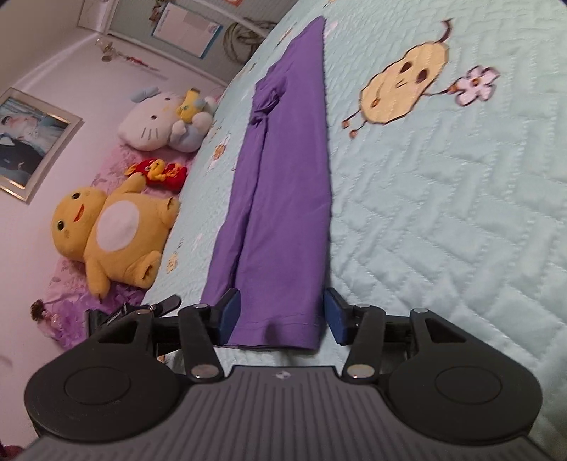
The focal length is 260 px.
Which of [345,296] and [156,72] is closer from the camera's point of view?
[345,296]

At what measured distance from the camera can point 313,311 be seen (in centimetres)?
14.3

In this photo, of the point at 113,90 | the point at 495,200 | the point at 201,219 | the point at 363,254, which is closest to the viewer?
the point at 495,200

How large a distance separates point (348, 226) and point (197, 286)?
330 millimetres

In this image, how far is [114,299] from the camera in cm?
91.1

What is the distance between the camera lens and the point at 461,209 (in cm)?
10.5

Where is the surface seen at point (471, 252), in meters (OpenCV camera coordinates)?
(0.080, 0.009, 0.093)

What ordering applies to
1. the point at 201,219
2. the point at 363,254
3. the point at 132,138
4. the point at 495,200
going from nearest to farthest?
the point at 495,200 < the point at 363,254 < the point at 201,219 < the point at 132,138

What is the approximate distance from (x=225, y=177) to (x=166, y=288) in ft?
1.22

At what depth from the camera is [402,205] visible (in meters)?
0.14

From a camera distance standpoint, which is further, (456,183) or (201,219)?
(201,219)

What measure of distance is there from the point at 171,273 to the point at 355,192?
65.1 centimetres

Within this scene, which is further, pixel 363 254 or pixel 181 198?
pixel 181 198

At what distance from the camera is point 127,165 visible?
4.358 feet

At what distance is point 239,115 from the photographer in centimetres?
73.2

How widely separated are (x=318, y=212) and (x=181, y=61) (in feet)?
9.19

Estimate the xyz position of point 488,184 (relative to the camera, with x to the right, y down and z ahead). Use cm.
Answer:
(9.4, -2.2, 9.4)

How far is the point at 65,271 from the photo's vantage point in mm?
943

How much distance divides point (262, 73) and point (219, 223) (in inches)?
22.74

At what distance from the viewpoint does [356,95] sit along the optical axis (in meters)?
0.22

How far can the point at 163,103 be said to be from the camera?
134.8cm

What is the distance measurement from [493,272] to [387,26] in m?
0.29

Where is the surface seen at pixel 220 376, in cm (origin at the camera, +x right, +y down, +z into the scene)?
(-1.6, 3.5, 5.6)
